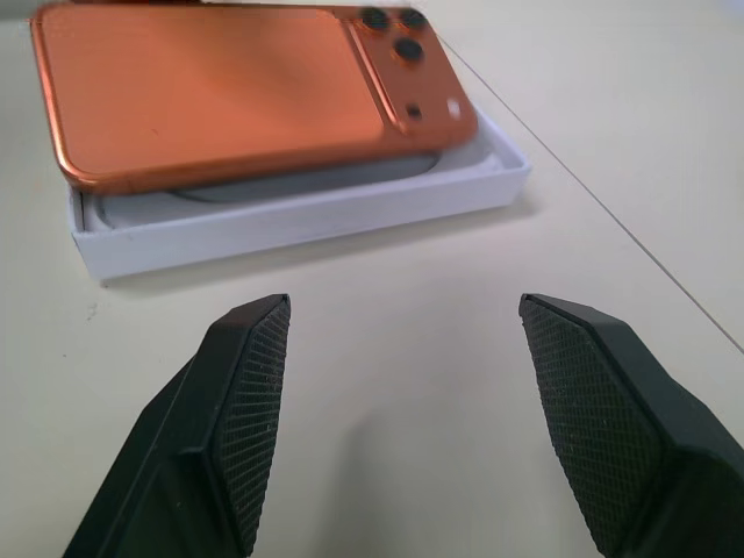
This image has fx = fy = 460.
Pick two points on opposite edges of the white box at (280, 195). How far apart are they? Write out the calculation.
True span ≈ 19.0 cm
Edge pixels: (72, 234), (520, 151)
Span in the image = √((520 − 72)² + (234 − 151)²) = 456 px
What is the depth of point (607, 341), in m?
0.071
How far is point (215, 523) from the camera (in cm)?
6.2
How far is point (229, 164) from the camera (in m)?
0.158
